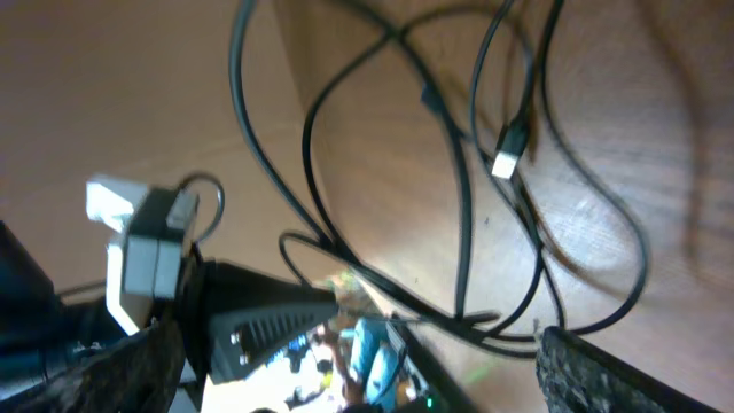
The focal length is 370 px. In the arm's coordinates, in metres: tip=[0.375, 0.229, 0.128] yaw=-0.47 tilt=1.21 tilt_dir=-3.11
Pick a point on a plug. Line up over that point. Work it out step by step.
Plug: pixel (513, 133)
Where the gripper would land: (724, 186)
Offset right in the picture: about -0.088 m
Offset up in the picture: about -0.043 m (measured parallel to the ground, though from here the point appears above the landing spot)
Picture right, in the arm's axes = (cos(yaw), sin(yaw)) = (cos(-0.47), sin(-0.47)) = (0.892, -0.453)
Picture up, in the arm's axes = (-sin(yaw), cos(yaw)) = (0.453, 0.892)
Move = offset right * picture right + offset up * picture up = -0.088 * (0.892, -0.453) + (-0.043) * (0.453, 0.892) = (-0.098, 0.002) m
Goal = tip + move = (0.375, 0.229) + (-0.098, 0.002) = (0.277, 0.231) m
Length of the move = sqrt((-0.098)^2 + 0.002^2) = 0.098 m
Lined up already (within 0.02 m)? 0.098 >= 0.02, so no
